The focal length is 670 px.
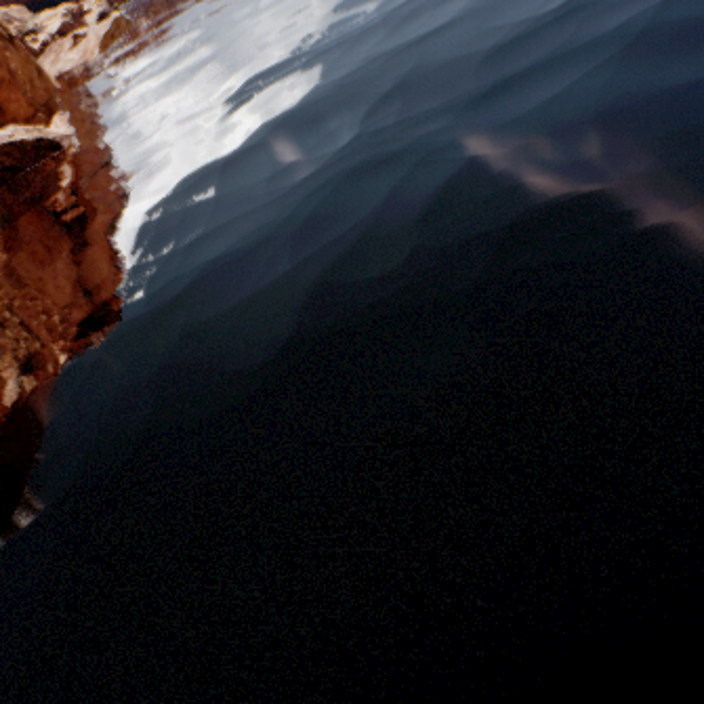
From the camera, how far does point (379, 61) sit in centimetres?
2355

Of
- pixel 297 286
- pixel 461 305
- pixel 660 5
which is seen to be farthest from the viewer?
pixel 660 5

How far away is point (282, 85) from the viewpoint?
26267 mm

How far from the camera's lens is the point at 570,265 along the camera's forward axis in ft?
37.9

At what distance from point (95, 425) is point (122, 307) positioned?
438cm

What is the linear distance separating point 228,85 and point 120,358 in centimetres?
1953

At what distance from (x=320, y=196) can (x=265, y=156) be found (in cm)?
482

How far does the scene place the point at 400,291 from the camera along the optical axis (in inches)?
498

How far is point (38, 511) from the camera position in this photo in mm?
11483

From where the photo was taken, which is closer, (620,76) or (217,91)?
(620,76)

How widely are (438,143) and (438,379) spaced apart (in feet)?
27.2

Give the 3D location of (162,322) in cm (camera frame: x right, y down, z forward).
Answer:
(-442, -67, 1503)

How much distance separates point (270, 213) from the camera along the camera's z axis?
17.4 m

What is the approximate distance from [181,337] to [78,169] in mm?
19074

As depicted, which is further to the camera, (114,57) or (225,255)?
(114,57)

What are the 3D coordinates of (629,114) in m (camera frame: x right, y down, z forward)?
(5.47, -4.82, 14.50)

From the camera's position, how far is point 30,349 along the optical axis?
54.3ft

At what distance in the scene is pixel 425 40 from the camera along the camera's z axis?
23.3m

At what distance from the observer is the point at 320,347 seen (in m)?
12.2

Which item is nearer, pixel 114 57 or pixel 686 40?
pixel 686 40

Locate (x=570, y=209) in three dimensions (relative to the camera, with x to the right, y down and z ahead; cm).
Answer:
(379, -257, 1272)

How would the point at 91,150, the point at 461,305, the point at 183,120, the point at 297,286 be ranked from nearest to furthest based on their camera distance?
the point at 461,305 < the point at 297,286 < the point at 183,120 < the point at 91,150

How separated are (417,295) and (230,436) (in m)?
4.18
